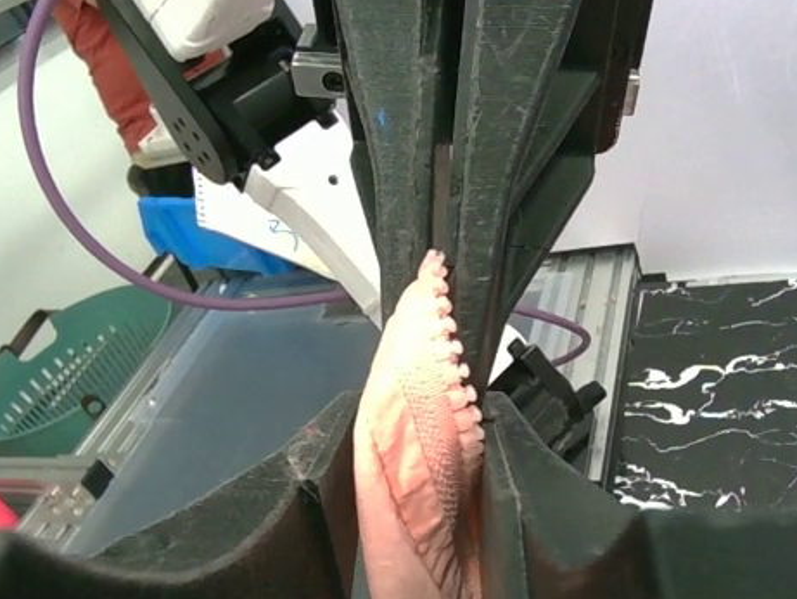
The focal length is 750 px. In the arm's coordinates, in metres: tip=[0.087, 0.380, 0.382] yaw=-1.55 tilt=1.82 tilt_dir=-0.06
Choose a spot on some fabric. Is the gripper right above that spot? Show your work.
Fabric: at (415, 428)
Spot straight below the gripper: below the picture
Offset right in the picture: about 0.008 m
Offset up in the picture: about -0.031 m, ignoring height (the point only appears above the landing spot because of the viewpoint)
Picture right, in the arm's axes = (cos(yaw), sin(yaw)) = (cos(-1.55), sin(-1.55)) = (0.021, -1.000)
Picture up, in the arm's axes = (-sin(yaw), cos(yaw)) = (1.000, 0.021)
Move = offset right * picture right + offset up * picture up = 0.008 * (0.021, -1.000) + (-0.031) * (1.000, 0.021) = (-0.031, -0.009) m
Target = tip + move = (0.087, 0.380) + (-0.031, -0.009) = (0.056, 0.371) m
Distance to move = sqrt((-0.031)^2 + (-0.009)^2) = 0.032 m
Lined up (within 0.02 m)? 0.032 >= 0.02, so no
